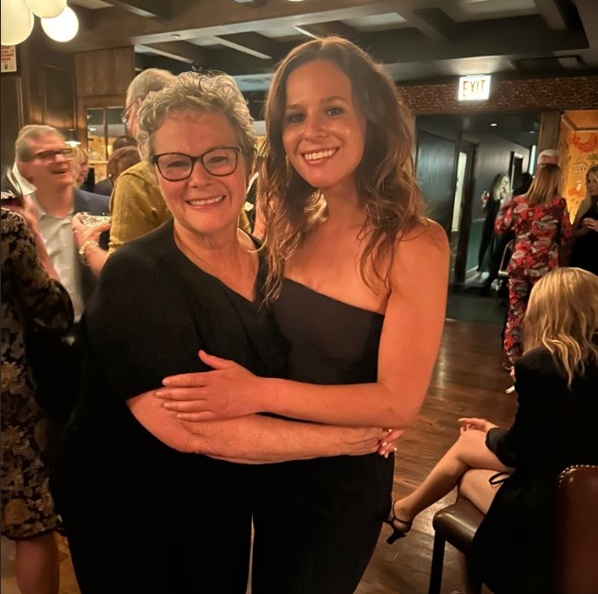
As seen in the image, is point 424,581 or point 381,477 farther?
point 424,581

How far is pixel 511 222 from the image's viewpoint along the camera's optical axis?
14.0 feet

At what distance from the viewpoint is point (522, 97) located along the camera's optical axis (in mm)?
5473

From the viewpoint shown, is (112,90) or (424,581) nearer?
(424,581)

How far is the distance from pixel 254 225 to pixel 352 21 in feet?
13.1

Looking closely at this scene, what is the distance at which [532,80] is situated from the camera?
213 inches

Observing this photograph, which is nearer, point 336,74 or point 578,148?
point 336,74

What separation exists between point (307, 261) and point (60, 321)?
47cm

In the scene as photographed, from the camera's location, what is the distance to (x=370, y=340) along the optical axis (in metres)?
1.08

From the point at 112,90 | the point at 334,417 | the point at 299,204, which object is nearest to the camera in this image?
the point at 334,417

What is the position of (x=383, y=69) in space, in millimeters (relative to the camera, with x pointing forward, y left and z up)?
(1082, -159, 428)

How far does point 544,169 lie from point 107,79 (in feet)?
12.6

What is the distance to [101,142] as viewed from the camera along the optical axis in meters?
5.37

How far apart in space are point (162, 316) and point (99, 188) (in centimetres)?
126

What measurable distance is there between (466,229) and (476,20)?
319cm

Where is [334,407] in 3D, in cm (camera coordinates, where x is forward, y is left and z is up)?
(101, -6, -19)

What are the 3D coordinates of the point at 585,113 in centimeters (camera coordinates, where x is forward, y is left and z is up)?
(609, -304, 195)

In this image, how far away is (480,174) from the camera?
8.00 metres

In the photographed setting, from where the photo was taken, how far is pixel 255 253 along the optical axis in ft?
3.71

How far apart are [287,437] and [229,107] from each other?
58cm

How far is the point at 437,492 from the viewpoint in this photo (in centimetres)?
208

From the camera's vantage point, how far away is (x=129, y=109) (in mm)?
1211

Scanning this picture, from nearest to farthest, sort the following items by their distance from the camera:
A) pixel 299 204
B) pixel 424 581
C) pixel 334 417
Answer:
pixel 334 417
pixel 299 204
pixel 424 581
